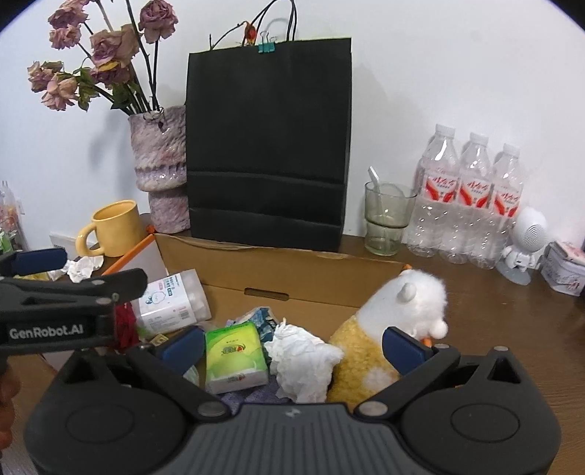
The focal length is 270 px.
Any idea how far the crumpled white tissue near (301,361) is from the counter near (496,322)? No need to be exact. ~301 mm
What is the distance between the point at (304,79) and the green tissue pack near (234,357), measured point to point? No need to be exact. ~337 mm
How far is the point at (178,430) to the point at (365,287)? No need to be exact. ~295 mm
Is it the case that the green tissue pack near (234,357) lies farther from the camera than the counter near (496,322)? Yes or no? no
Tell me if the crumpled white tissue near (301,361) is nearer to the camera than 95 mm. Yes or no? no
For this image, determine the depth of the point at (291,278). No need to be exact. ~330 mm
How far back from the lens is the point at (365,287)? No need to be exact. ~315 mm
